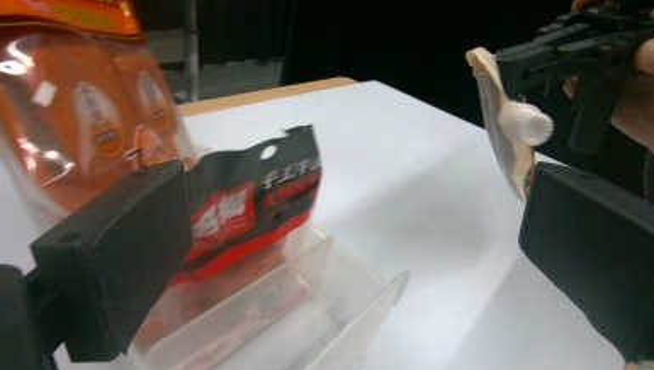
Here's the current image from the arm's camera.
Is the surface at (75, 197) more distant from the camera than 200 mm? No.
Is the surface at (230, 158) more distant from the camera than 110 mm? Yes.
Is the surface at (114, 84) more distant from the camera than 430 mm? No.
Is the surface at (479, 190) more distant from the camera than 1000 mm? No.
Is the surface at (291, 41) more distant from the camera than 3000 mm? No.
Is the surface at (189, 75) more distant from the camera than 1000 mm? Yes.
